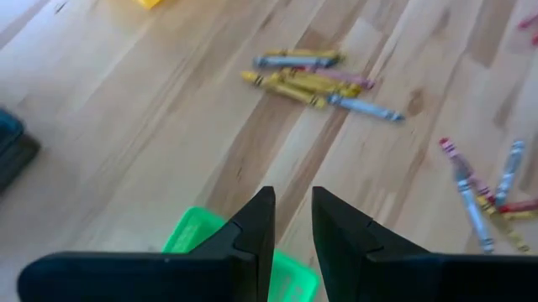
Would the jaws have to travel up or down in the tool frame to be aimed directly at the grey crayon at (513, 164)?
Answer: Down
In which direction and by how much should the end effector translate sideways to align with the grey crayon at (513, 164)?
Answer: Right 27.2 centimeters
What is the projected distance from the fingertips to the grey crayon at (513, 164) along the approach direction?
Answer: Approximately 19.6 centimeters
